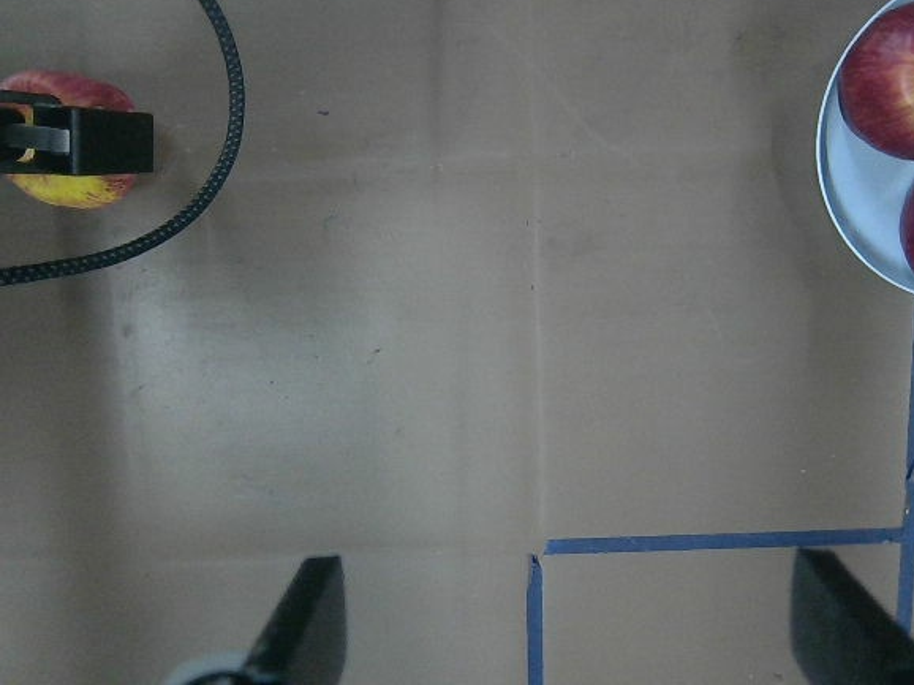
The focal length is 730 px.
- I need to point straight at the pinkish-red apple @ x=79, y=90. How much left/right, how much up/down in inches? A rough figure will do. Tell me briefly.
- Move the gripper 9 in left and 6 in up.
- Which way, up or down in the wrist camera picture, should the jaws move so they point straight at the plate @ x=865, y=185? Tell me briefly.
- Nudge it up.
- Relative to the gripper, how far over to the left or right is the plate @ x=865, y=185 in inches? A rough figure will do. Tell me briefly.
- About 7 in right, I think.
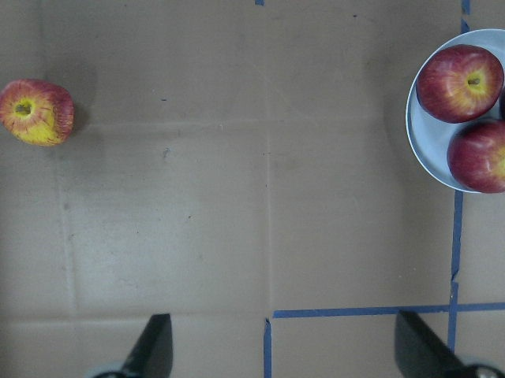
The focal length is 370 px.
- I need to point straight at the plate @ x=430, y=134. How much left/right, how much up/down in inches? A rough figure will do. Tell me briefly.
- Move the gripper 7 in right and 4 in up.
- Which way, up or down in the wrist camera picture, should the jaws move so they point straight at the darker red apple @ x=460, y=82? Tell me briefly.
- Nudge it up.
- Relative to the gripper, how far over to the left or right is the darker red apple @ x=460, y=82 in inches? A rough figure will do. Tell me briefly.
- About 7 in right, I think.
